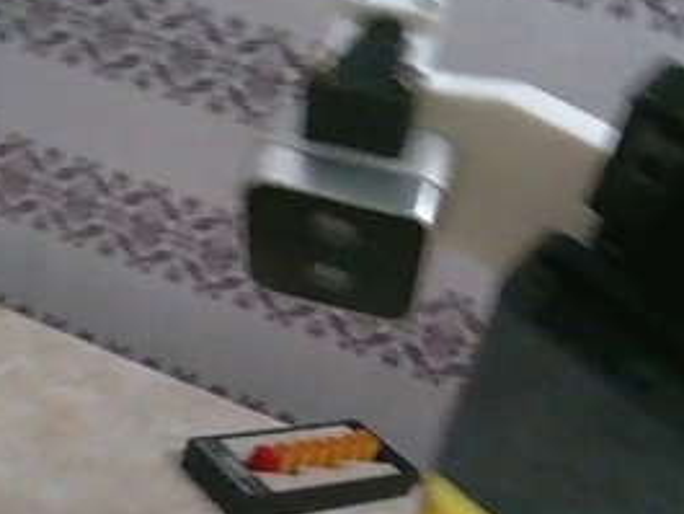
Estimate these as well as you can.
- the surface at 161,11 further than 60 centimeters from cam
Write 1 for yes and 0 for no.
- 1
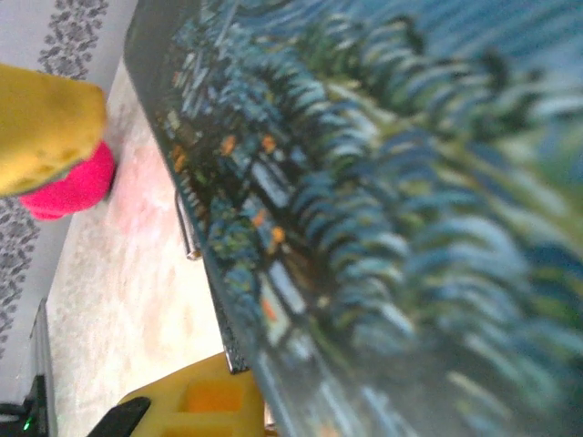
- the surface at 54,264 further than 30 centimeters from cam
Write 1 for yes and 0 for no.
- 1
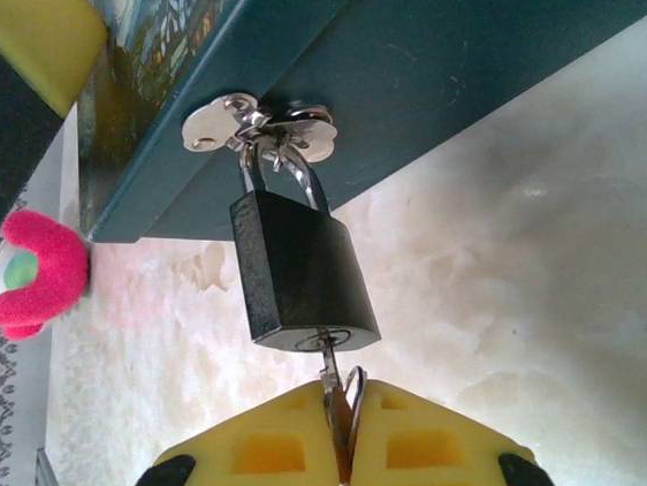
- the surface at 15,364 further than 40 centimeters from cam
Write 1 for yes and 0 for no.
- 1
